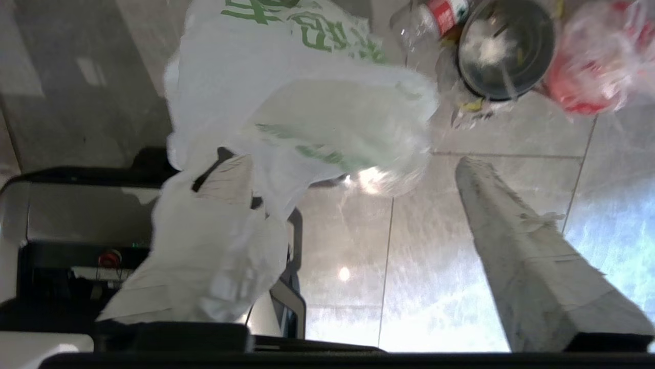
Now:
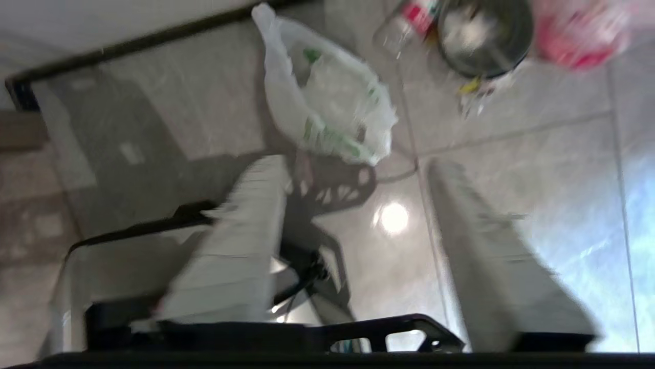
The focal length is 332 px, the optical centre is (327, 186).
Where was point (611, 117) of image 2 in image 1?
[581, 161]
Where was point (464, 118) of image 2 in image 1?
[454, 128]
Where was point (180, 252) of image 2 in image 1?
[139, 208]
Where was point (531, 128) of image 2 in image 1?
[510, 154]
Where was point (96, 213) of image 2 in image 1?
[39, 128]
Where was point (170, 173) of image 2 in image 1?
[134, 105]
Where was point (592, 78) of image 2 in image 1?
[579, 122]
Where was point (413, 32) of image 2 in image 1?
[435, 28]
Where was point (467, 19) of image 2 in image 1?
[493, 33]
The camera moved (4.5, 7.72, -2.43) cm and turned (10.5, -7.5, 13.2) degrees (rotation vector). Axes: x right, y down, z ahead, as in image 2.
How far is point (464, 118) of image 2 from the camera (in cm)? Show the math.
Match in image 1: (454, 128)
Lens distortion: small
With the camera's turn undone = (454, 128) rotated by (-10.5, 7.5, -13.2) degrees = (492, 154)
Shift in y = 154 - 118 = 36 px
Pixels from centre = 154 - 186 = -32 px
Depth = (focal length × move down - pixels from centre × move ahead) / shift = (332 × 7.72 - (-32) × (-2.43)) / 36 = (2563.04 - 77.76) / 36 = 2485.28 / 36 = 69.0 cm
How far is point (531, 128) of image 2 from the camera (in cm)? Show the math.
Match in image 1: (510, 154)
Lens distortion: small
With the camera's turn undone = (510, 154) rotated by (-10.5, 7.5, -13.2) degrees = (562, 165)
Shift in y = 165 - 128 = 37 px
Pixels from centre = 165 - 186 = -21 px
Depth = (focal length × move down - pixels from centre × move ahead) / shift = (332 × 7.72 - (-21) × (-2.43)) / 37 = (2563.04 - 51.03) / 37 = 2512.01 / 37 = 67.9 cm
